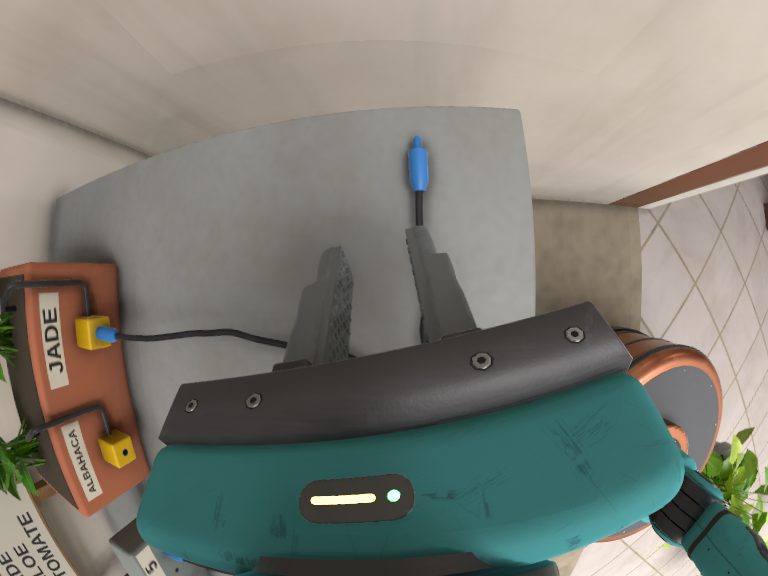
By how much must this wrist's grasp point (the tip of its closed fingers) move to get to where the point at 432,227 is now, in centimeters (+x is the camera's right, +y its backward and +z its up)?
(3.6, -6.2, 2.6)

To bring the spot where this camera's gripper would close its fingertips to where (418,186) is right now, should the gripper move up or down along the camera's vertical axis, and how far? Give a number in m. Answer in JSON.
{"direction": "up", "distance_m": 0.052}

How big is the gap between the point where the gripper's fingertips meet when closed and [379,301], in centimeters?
7.3

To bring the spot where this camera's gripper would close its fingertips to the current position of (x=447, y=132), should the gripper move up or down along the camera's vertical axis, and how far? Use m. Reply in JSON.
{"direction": "up", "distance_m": 0.098}

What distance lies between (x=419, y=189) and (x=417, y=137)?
40 millimetres

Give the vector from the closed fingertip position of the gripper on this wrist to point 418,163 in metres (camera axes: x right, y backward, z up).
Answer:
(0.026, -0.049, 0.068)

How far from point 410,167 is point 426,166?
11mm

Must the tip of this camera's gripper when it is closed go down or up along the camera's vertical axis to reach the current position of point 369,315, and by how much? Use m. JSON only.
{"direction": "down", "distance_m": 0.036}

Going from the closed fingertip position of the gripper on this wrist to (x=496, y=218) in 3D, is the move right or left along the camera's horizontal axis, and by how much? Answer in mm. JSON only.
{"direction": "right", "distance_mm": 82}

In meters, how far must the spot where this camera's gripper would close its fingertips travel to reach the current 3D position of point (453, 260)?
0.079

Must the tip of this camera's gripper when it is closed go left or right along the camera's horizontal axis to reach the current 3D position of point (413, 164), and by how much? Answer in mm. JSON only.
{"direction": "right", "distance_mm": 23}

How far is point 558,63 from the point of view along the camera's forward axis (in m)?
0.269

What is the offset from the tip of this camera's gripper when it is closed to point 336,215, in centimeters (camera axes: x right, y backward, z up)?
(-3.1, -7.0, 3.6)

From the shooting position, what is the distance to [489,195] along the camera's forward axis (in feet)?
0.683

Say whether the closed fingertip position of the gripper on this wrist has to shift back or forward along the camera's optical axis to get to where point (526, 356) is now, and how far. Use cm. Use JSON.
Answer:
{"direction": "back", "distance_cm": 9.6}

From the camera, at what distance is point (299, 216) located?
0.738 ft

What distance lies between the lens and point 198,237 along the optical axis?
237mm

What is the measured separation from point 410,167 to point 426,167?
0.011 meters

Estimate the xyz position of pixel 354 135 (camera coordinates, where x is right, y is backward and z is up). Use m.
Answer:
(-0.022, -0.218, 0.115)

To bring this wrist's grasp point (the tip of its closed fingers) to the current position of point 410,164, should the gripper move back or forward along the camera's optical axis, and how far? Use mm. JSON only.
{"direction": "forward", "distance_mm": 52}
